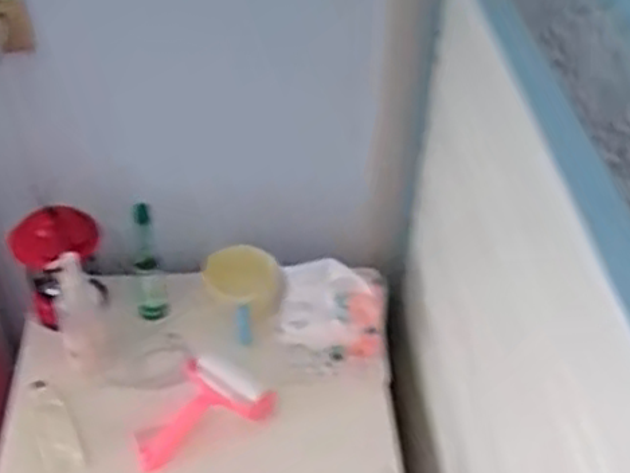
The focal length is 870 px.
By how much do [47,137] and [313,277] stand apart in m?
0.392

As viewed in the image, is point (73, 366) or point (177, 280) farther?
point (177, 280)

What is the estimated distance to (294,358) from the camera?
1.131 meters

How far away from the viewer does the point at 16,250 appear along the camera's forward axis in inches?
42.98

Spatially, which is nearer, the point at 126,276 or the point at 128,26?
the point at 128,26

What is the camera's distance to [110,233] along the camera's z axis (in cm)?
123.0

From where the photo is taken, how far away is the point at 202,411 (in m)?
1.073

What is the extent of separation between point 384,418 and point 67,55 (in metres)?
0.598

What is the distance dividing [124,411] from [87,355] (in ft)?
0.276

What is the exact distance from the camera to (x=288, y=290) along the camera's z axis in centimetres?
111.4

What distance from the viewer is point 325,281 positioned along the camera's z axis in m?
1.103

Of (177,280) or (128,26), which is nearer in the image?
(128,26)

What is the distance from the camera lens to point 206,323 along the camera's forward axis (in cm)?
115.9

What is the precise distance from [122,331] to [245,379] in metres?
0.196

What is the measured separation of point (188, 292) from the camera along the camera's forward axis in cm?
118.2

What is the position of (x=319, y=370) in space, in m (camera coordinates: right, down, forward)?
(0.005, 0.174, 1.130)

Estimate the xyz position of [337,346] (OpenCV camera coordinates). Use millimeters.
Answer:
(30, 142, 1123)

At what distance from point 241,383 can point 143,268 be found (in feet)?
0.671

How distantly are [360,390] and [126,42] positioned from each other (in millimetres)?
525

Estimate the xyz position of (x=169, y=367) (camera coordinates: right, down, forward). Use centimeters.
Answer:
(-18.9, 17.1, 113.4)

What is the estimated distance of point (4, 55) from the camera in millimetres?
1020
